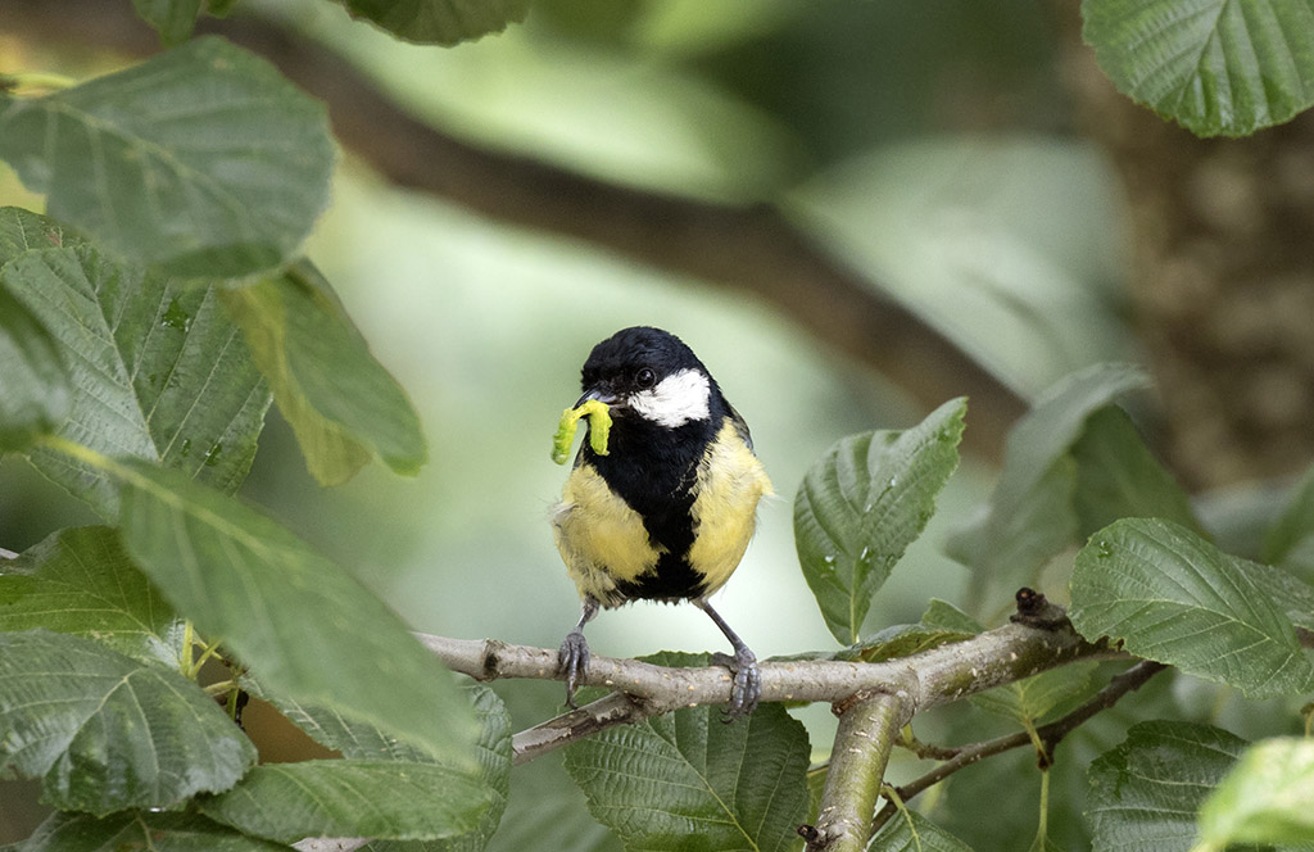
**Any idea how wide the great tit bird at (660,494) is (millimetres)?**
68 mm

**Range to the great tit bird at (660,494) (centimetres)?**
58.8 cm

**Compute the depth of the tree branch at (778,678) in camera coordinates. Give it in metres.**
0.452 m

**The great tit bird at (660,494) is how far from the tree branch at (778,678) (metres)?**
0.143 m

